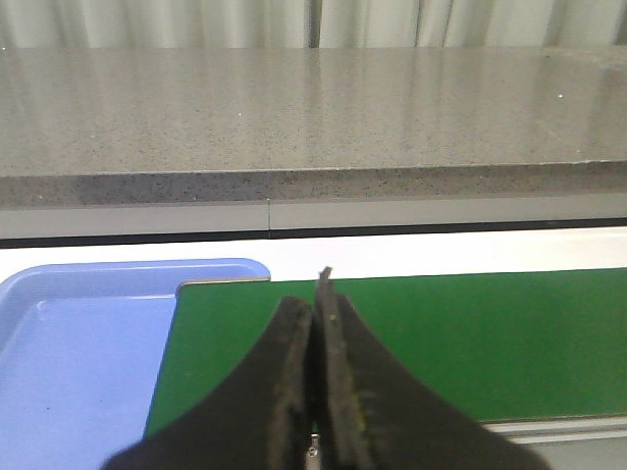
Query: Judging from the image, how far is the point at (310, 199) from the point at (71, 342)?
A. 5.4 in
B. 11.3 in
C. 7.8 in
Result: B
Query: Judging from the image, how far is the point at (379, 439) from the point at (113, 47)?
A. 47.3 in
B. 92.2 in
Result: A
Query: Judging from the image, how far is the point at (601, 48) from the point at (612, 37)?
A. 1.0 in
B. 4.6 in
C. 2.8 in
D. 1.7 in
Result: B
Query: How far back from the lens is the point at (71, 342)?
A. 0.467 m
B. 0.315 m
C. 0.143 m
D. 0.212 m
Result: A
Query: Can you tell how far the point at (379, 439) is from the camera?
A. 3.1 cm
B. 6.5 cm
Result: B
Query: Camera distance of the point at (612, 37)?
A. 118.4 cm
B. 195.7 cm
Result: A
